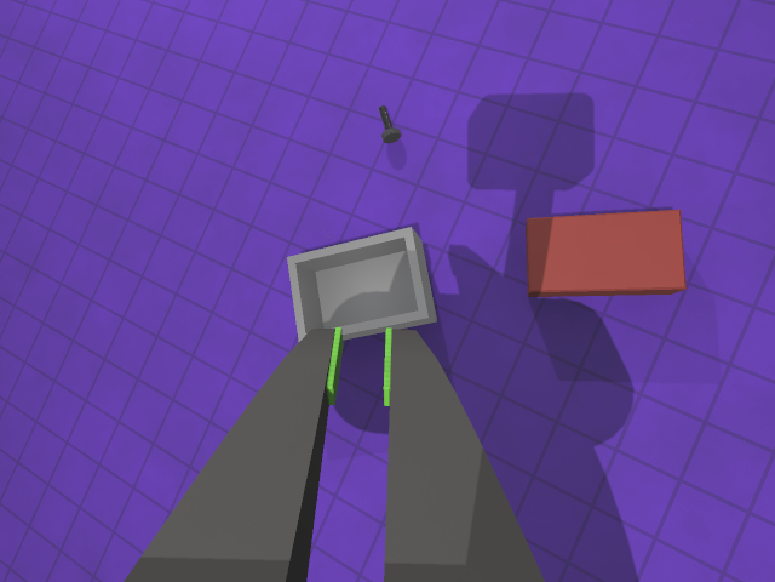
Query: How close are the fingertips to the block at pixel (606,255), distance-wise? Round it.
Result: approx 9 inches
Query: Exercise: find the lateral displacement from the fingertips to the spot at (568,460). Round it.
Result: It comes to 5 inches to the right.
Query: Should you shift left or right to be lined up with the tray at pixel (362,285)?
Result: I'm going with left.
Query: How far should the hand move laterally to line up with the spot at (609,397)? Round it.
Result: About 6 inches to the right.
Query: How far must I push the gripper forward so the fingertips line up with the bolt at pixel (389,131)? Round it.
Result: 10 inches along the approach axis.
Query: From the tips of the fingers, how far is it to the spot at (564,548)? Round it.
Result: I'd put it at 10 inches.
